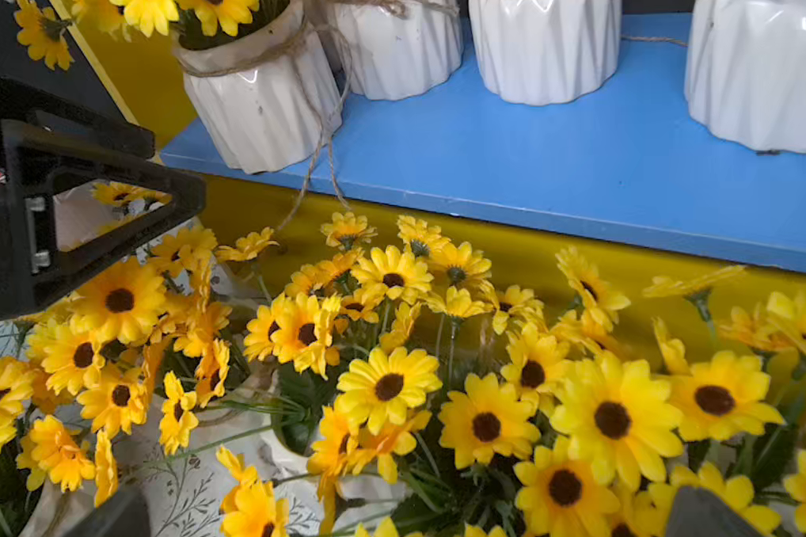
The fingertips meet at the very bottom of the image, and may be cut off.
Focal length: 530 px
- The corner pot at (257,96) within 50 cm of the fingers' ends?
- Yes
